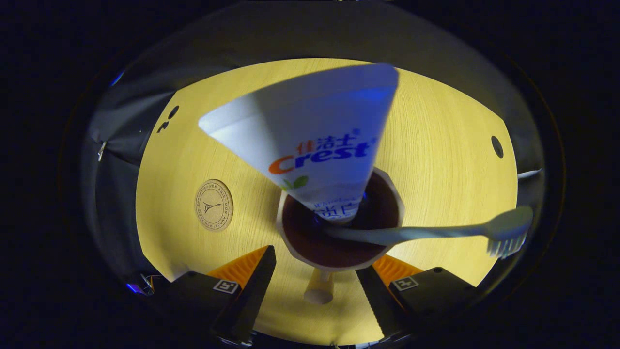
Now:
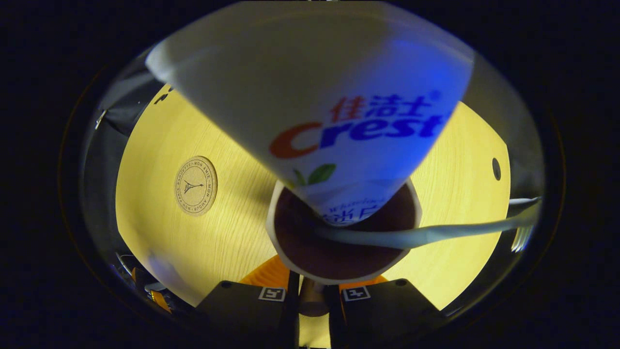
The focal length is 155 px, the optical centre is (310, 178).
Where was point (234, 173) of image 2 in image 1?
[245, 190]
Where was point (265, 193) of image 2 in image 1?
[275, 201]
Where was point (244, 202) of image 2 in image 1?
[258, 214]
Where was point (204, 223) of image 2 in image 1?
[226, 237]
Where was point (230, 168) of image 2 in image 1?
[241, 186]
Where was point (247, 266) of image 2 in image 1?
hidden
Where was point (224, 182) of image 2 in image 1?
[238, 200]
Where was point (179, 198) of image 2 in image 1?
[201, 218]
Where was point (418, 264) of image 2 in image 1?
[429, 254]
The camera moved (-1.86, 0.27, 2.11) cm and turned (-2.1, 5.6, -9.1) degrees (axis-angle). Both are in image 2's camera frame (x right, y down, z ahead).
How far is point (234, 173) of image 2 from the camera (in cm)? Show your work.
In image 1: (245, 190)
Lens distortion: too large to triangulate
Depth ~ 17.8 cm
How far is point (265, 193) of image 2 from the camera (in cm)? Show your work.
In image 1: (275, 201)
Lens distortion: small
With the camera's turn undone = (275, 201) rotated by (2.1, -5.6, 9.1) degrees = (256, 189)
Disparity in x = 256 - 265 = -9 px, too small to triangulate
Depth ~ 17.3 cm
